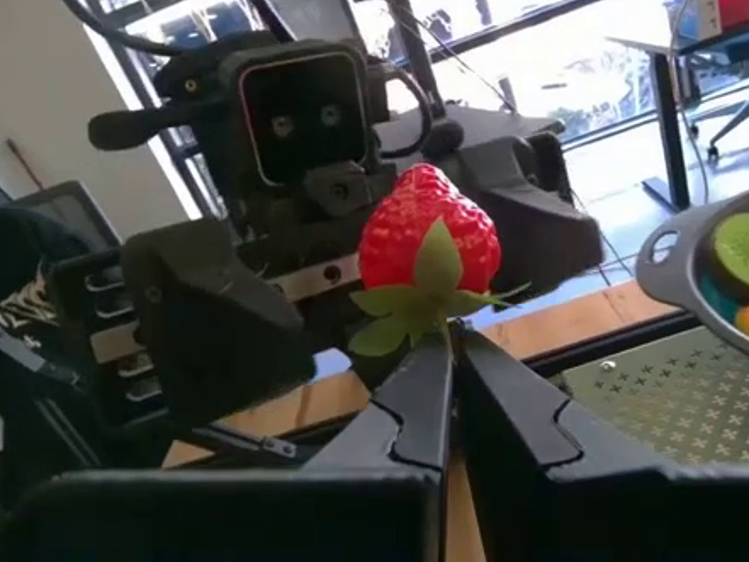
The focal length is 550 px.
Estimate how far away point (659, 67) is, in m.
2.144
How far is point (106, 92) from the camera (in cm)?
311.9
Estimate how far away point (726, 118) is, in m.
2.953
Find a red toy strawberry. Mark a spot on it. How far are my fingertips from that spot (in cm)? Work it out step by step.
Where the fingertips would meet: at (460, 349), depth ≈ 10.9 cm
Red toy strawberry: at (427, 248), depth ≈ 10.3 cm
Forward = object depth - fingertip depth = 10.3 - 10.9 = -0.6 cm
Right of the fingertips ≈ -0.7 cm
Down from the fingertips ≈ -2.0 cm
Distance = √(forward² + right² + down²) = √((-0.6)² + (-0.7)² + (-2.0)²) = 2.2 cm
